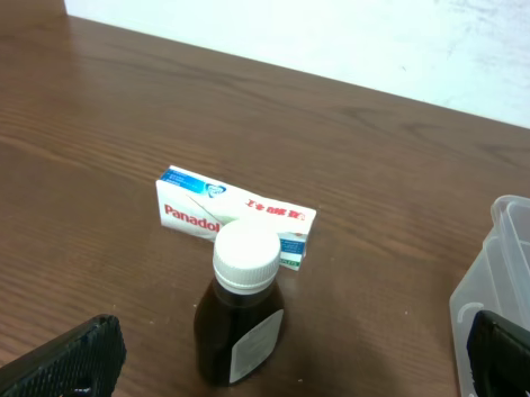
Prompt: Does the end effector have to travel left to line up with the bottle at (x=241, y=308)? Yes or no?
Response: yes

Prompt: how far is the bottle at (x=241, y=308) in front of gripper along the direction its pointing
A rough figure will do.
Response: 6 cm

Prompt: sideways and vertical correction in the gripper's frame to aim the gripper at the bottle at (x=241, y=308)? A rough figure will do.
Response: 2 cm to the left; 5 cm down

